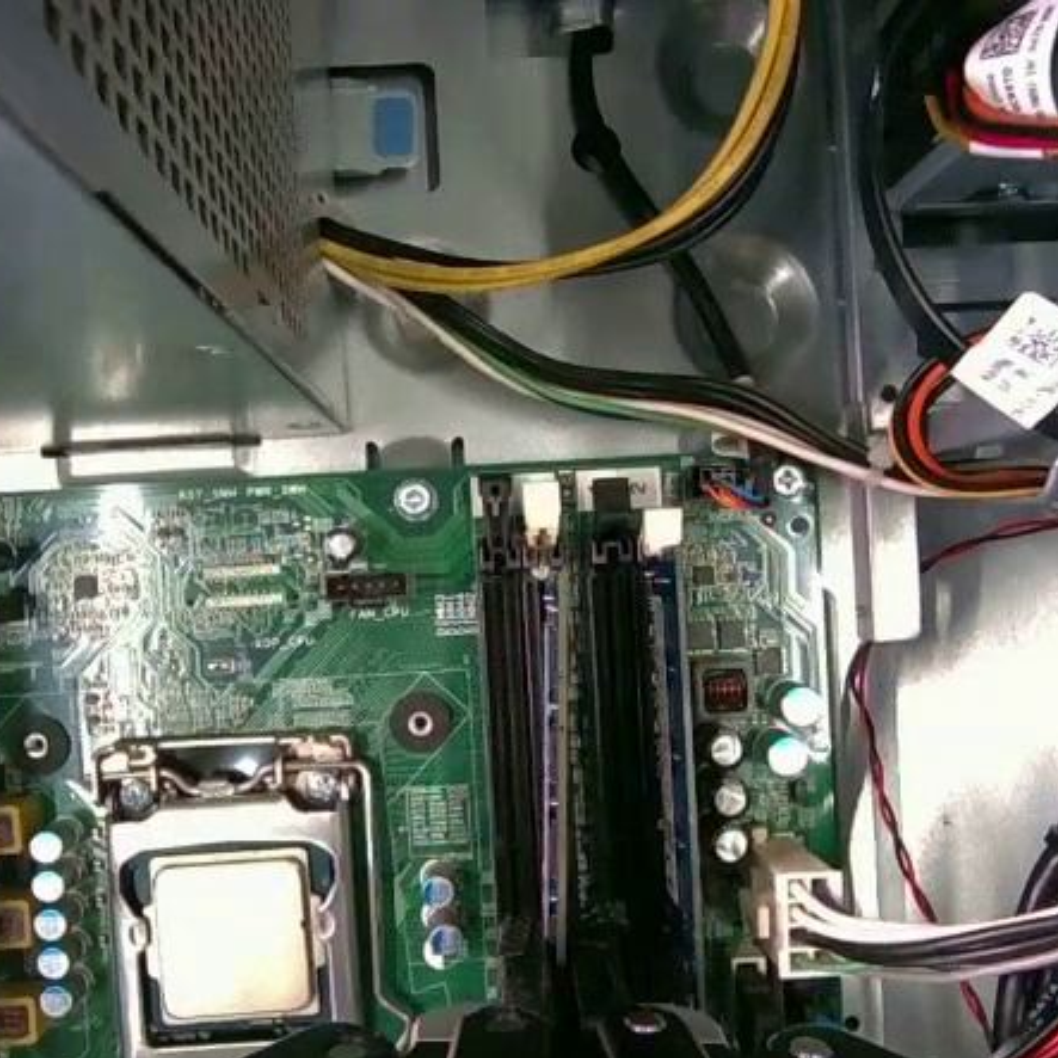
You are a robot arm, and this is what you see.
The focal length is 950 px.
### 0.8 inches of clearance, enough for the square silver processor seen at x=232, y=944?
Nope

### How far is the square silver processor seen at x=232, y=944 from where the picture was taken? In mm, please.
180 millimeters

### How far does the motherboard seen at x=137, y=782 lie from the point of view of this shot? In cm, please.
18.3 centimeters

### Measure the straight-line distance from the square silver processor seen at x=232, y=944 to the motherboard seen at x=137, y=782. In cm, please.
3.6 centimeters

